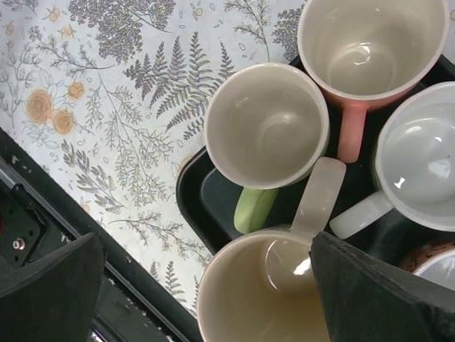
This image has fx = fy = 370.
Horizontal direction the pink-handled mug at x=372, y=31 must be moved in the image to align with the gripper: left.
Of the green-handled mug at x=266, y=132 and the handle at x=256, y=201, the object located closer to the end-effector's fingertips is the handle.
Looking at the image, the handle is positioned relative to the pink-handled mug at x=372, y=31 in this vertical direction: down.
